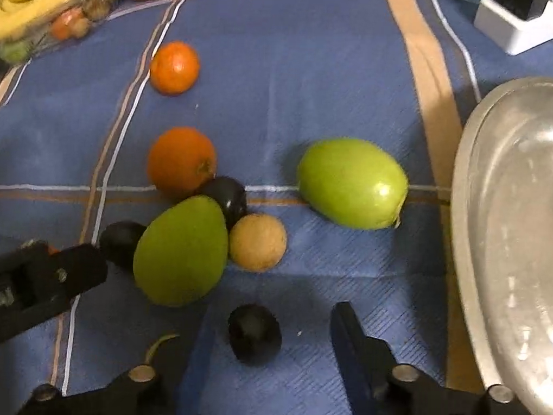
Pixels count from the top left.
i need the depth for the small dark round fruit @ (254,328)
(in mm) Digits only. 125
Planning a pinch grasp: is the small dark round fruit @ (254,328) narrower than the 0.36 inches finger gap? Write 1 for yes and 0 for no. 0
